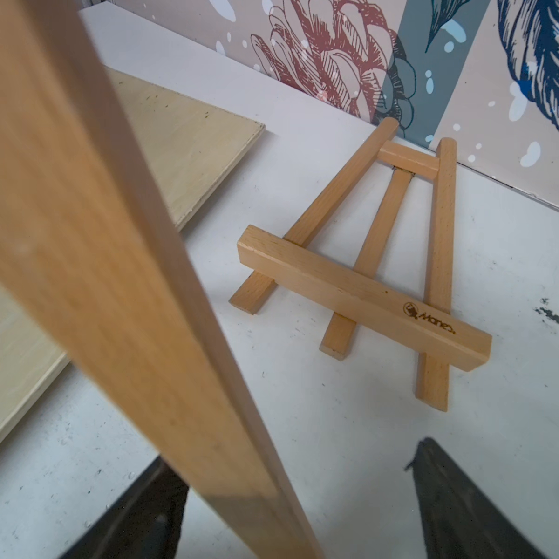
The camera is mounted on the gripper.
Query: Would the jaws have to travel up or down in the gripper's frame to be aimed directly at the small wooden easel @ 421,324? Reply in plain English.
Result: For pointing at the small wooden easel @ 421,324, the required vertical shift in gripper coordinates is down.
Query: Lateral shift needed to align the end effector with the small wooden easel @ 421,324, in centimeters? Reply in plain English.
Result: With respect to the gripper tips, the lateral displacement of the small wooden easel @ 421,324 is 8.0 cm to the right.
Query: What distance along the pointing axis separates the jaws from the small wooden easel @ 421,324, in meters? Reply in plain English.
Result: For the fingertips to be even with the small wooden easel @ 421,324, the arm must advance 0.116 m.
